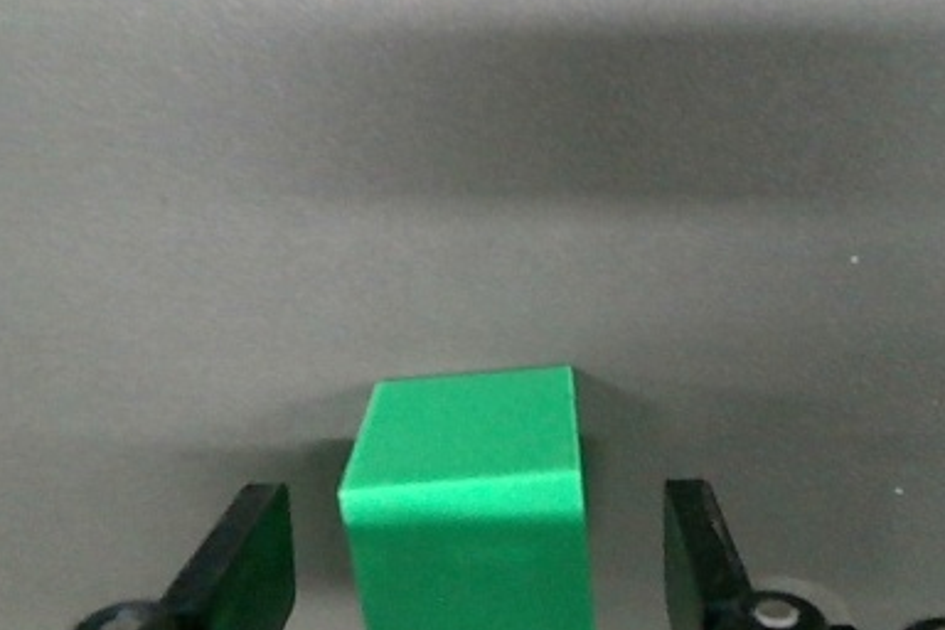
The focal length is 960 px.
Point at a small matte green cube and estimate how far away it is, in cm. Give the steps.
Pixel: (463, 498)
Opposite edges: (347, 534), (583, 516)
Apparent span = sqrt((583 - 347)^2 + (534 - 516)^2) = 237 px
Real span: about 3.4 cm
Depth = focal length * real span / apparent span = 960 * 3.4 / 237 = 13.8 cm
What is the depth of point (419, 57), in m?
0.150
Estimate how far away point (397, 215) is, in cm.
15.7
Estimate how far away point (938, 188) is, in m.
0.156
